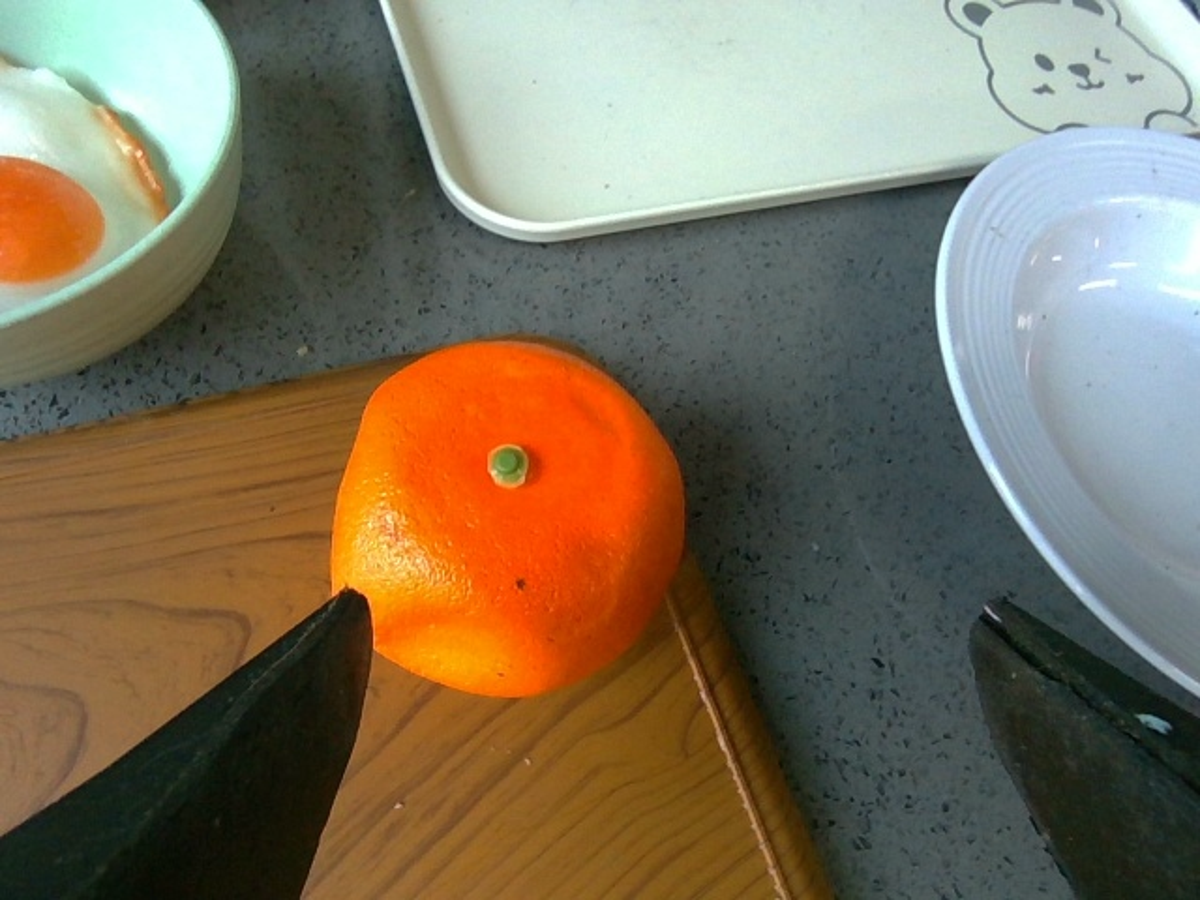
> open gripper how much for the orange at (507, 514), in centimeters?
Around 6.6 centimeters.
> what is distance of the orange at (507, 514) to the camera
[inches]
Around 5.2 inches.
